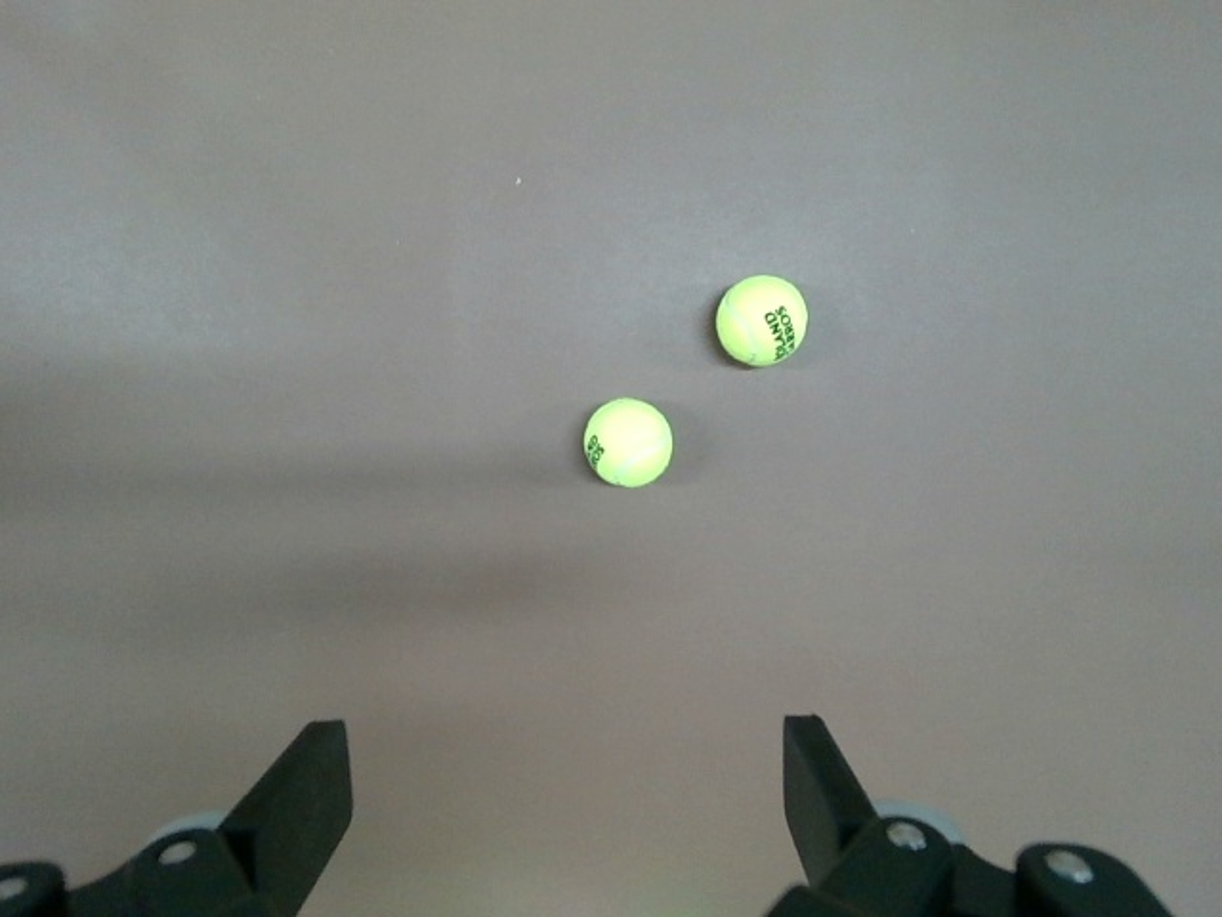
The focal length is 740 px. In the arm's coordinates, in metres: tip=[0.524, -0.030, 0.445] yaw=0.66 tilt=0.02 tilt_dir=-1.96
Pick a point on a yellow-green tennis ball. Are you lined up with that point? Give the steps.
Yellow-green tennis ball: pixel (631, 444)
Where the gripper would land: (606, 473)
Error right in the picture ≈ 0.019 m
Error up in the picture ≈ 0.022 m
Picture right, in the arm's axes = (cos(yaw), sin(yaw)) = (cos(0.66), sin(0.66)) = (0.790, 0.613)
Picture up, in the arm's axes = (-sin(yaw), cos(yaw)) = (-0.613, 0.790)
Move = error right × picture right + error up × picture up = 0.019 × (0.790, 0.613) + 0.022 × (-0.613, 0.790) = (0.002, 0.029) m
Target = tip + move = (0.524, -0.030) + (0.002, 0.029) = (0.526, -0.001) m
Distance to move = √(0.002² + 0.029²) = 0.029 m
Lined up (within 0.02 m)? 0.029 ≥ 0.02, so no
